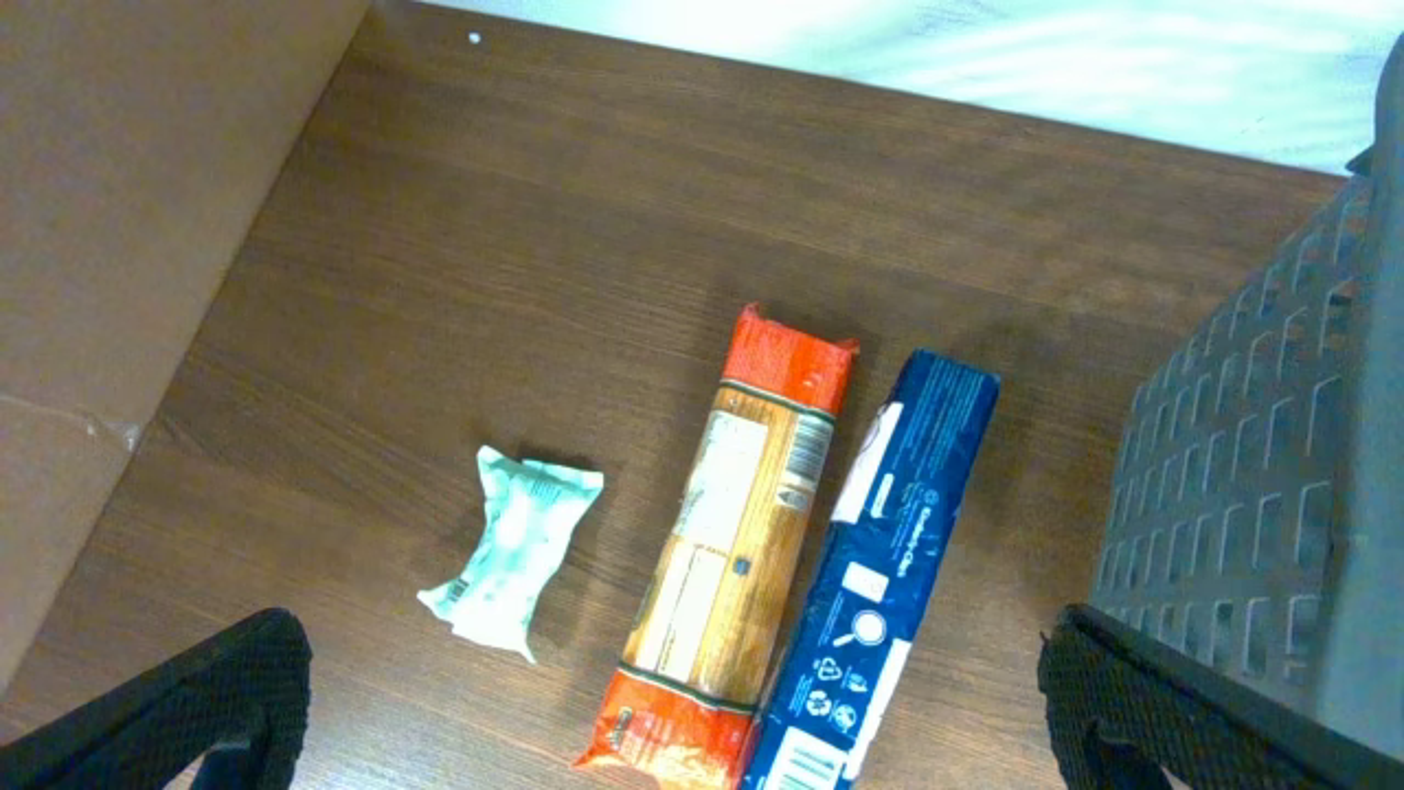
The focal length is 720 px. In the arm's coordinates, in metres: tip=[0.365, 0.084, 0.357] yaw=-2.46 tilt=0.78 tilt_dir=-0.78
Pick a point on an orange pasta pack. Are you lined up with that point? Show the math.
Orange pasta pack: at (689, 676)
Going straight down, the gripper lands at: (758, 633)
Offset right in the image ≈ -0.040 m
Offset up in the image ≈ -0.024 m
Image right, in the arm's axes = (cos(yaw), sin(yaw)) = (cos(-2.46), sin(-2.46)) = (-0.777, -0.630)
Image up, in the arm's axes = (-sin(yaw), cos(yaw)) = (0.630, -0.777)
Move = offset right · image right + offset up · image up = -0.040 · (-0.777, -0.630) + (-0.024) · (0.630, -0.777) = (0.016, 0.044) m
Goal = tip + move = (0.365, 0.084) + (0.016, 0.044) = (0.381, 0.128) m
Length of the move = √(0.016² + 0.044²) = 0.047 m
Lined up (within 0.02 m)? 0.047 ≥ 0.02, so no
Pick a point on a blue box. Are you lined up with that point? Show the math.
Blue box: at (904, 486)
Going straight down, the gripper lands at: (758, 633)
Offset right in the image ≈ 0.081 m
Offset up in the image ≈ 0.078 m
Image right, in the arm's axes = (cos(yaw), sin(yaw)) = (cos(-2.46), sin(-2.46)) = (-0.777, -0.630)
Image up, in the arm's axes = (-sin(yaw), cos(yaw)) = (0.630, -0.777)
Move = offset right · image right + offset up · image up = 0.081 · (-0.777, -0.630) + 0.078 · (0.630, -0.777) = (-0.014, -0.112) m
Goal = tip + move = (0.365, 0.084) + (-0.014, -0.112) = (0.351, -0.028) m
Length of the move = √((-0.014)² + (-0.112)²) = 0.113 m
Lined up (within 0.02 m)? 0.113 ≥ 0.02, so no
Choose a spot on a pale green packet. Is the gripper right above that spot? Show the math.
Pale green packet: at (538, 494)
Going straight down, the gripper lands at: (758, 633)
Offset right in the image ≈ -0.137 m
Offset up in the image ≈ 0.082 m
Image right, in the arm's axes = (cos(yaw), sin(yaw)) = (cos(-2.46), sin(-2.46)) = (-0.777, -0.630)
Image up, in the arm's axes = (-sin(yaw), cos(yaw)) = (0.630, -0.777)
Move = offset right · image right + offset up · image up = -0.137 · (-0.777, -0.630) + 0.082 · (0.630, -0.777) = (0.158, 0.023) m
Goal = tip + move = (0.365, 0.084) + (0.158, 0.023) = (0.523, 0.107) m
Length of the move = √(0.158² + 0.023²) = 0.160 m
Lined up (within 0.02 m)? 0.160 ≥ 0.02, so no
